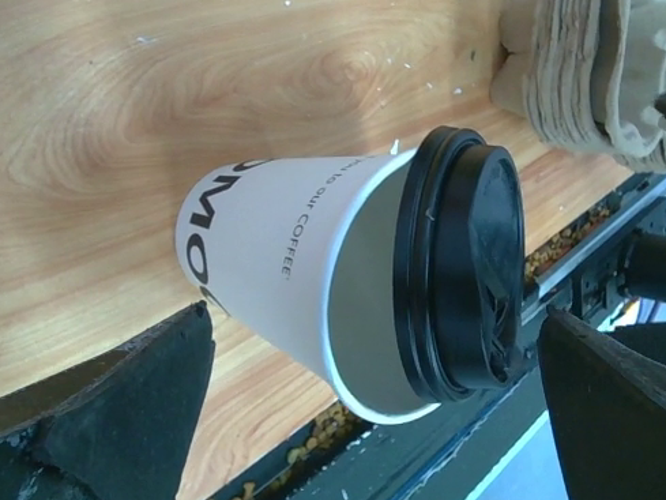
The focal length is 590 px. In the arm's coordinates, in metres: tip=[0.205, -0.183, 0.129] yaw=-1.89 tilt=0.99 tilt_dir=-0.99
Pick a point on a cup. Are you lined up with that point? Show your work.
Cup: at (338, 277)
Going straight down, the gripper lands at: (288, 289)
Error right in the image ≈ 0.003 m
Error up in the image ≈ 0.007 m
Image right, in the arm's axes = (cos(yaw), sin(yaw)) = (cos(-1.89), sin(-1.89)) = (-0.314, -0.949)
Image up, in the arm's axes = (-sin(yaw), cos(yaw)) = (0.949, -0.314)
Move = error right × image right + error up × image up = 0.003 × (-0.314, -0.949) + 0.007 × (0.949, -0.314) = (0.006, -0.005) m
Target = tip + move = (0.205, -0.183) + (0.006, -0.005) = (0.211, -0.188) m
Distance to move = √(0.006² + (-0.005)²) = 0.008 m
Lined up (within 0.02 m)? 0.008 < 0.02, so yes
